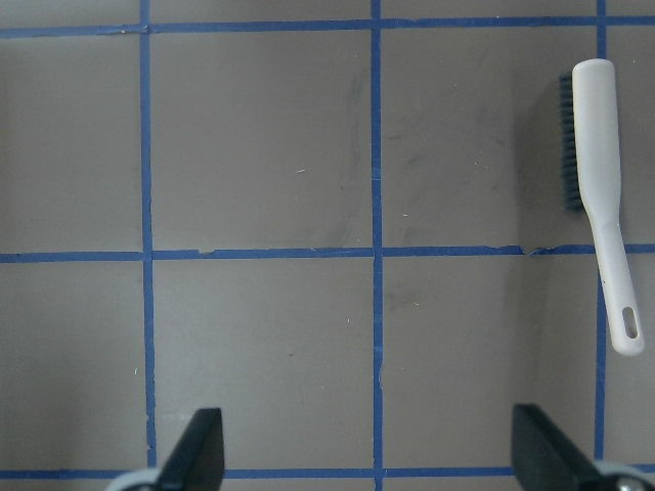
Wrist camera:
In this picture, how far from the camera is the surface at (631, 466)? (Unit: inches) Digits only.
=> 20
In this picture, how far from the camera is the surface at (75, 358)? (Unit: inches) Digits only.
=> 20
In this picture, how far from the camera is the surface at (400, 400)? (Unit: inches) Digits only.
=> 20
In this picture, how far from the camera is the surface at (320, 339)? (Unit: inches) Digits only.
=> 20
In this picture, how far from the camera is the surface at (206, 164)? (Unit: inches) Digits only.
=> 20
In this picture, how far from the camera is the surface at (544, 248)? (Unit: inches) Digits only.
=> 20
